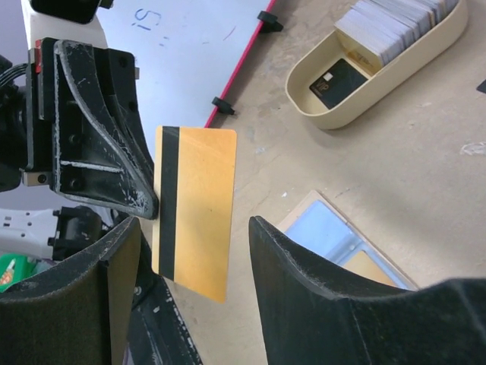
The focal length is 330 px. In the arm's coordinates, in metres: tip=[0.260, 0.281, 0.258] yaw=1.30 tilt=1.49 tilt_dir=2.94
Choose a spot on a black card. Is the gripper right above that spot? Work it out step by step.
Black card: at (342, 80)
Where the gripper would land: (217, 232)
Offset right in the picture ≈ 0.037 m
Offset up in the picture ≈ 0.264 m
Picture right, in the arm's axes = (cos(yaw), sin(yaw)) = (cos(1.30), sin(1.30)) = (0.267, 0.964)
Picture up, in the arm's axes = (-sin(yaw), cos(yaw)) = (-0.964, 0.267)
Move = offset right × picture right + offset up × picture up = 0.037 × (0.267, 0.964) + 0.264 × (-0.964, 0.267) = (-0.245, 0.106) m
Target = tip + move = (0.260, 0.281) + (-0.245, 0.106) = (0.015, 0.387) m
Distance to move = √((-0.245)² + 0.106²) = 0.267 m
Lined up (within 0.02 m)? 0.267 ≥ 0.02, so no
